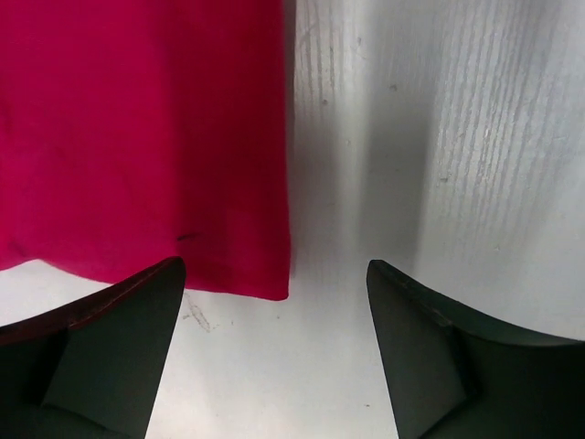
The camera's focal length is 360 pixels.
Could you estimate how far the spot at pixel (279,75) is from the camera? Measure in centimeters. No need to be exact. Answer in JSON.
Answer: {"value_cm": 13}
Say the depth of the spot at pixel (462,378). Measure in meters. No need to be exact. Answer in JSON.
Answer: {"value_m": 0.07}
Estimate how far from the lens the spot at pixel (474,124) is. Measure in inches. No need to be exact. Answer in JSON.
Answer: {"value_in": 5}
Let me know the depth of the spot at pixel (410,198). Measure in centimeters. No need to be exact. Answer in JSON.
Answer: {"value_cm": 14}
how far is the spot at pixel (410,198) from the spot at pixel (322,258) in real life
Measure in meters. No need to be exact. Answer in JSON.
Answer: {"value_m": 0.05}
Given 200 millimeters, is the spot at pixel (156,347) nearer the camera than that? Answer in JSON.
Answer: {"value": true}
